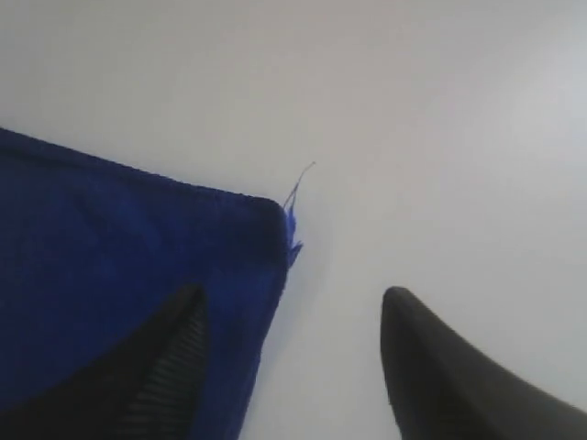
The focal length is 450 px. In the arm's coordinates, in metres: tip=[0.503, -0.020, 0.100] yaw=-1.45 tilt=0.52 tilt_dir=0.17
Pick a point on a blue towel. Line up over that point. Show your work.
Blue towel: pixel (103, 237)
Where the gripper would land: (296, 304)
Error right in the image ≈ -0.094 m
Error up in the image ≈ 0.030 m
Image right, in the arm's axes = (cos(yaw), sin(yaw)) = (cos(-1.45), sin(-1.45)) = (0.121, -0.993)
Image up, in the arm's axes = (-sin(yaw), cos(yaw)) = (0.993, 0.121)
Move = error right × image right + error up × image up = -0.094 × (0.121, -0.993) + 0.030 × (0.993, 0.121) = (0.018, 0.097) m
Goal = tip + move = (0.503, -0.020) + (0.018, 0.097) = (0.521, 0.077) m
Distance to move = √(0.018² + 0.097²) = 0.099 m
Lined up before moving (within 0.02 m)? 0.099 ≥ 0.02, so no
